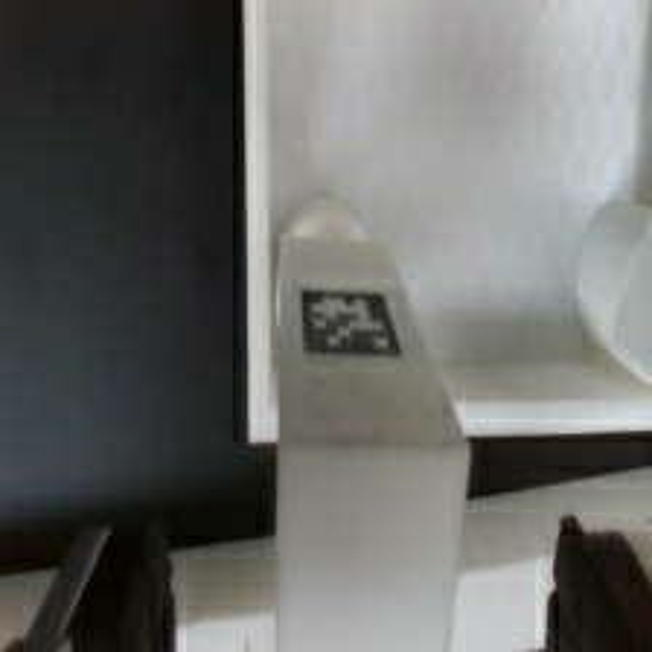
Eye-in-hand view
Depth-wise, how much farther is the surface at column 513, row 324 than the surface at column 77, row 103 in mm? -> About 24 millimetres
How far back from the lens is the surface at column 359, row 91 in mm? -> About 164 millimetres
Depth of the surface at column 196, row 59 from the viewer in mm? -> About 159 millimetres
Is the surface at column 7, row 103 nearer to the point the photo was taken from than the surface at column 362, row 481? -> No
How far off is the surface at column 24, row 347 from whoever took this picture in mm? -> About 165 millimetres
From the surface at column 77, row 103, how far is the surface at column 359, row 91 in mm? -> About 97 millimetres
Can you measure the surface at column 7, row 103 to the surface at column 196, row 59 in mm? -> About 64 millimetres
